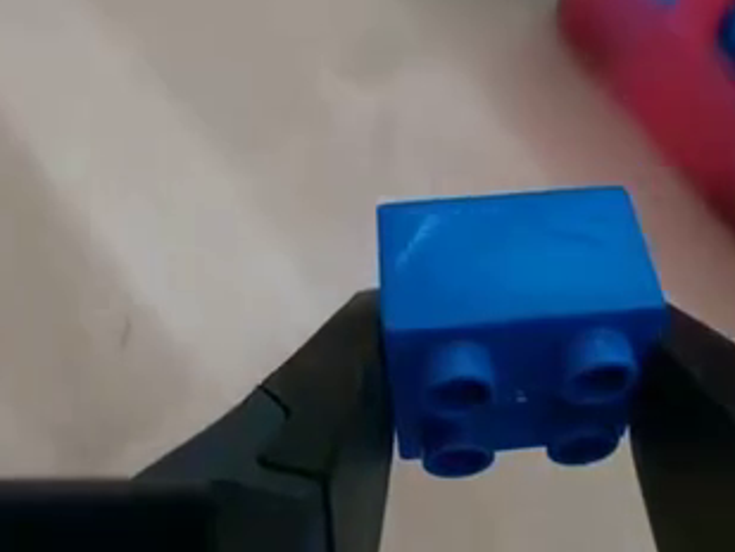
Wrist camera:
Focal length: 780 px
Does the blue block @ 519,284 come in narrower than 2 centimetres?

No.

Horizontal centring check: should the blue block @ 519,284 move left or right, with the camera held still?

left

